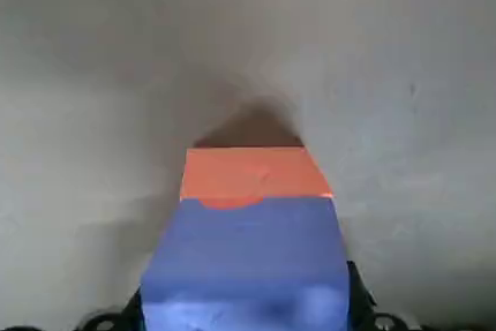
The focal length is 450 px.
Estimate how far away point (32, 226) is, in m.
0.23
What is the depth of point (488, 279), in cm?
27.1
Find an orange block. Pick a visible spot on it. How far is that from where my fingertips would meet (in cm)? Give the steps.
Where the fingertips would meet: pixel (258, 276), depth ≈ 15.6 cm
Orange block: pixel (228, 178), depth ≈ 18.8 cm
Ahead = object depth − fingertip depth = 18.8 − 15.6 = 3.2 cm
Right of the fingertips ≈ -1.4 cm
Down from the fingertips ≈ -3.0 cm
Straight-line distance = √(ahead² + right² + down²) = √(3.2² + (-1.4)² + (-3.0)²) = 4.6 cm
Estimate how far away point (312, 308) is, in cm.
11.5
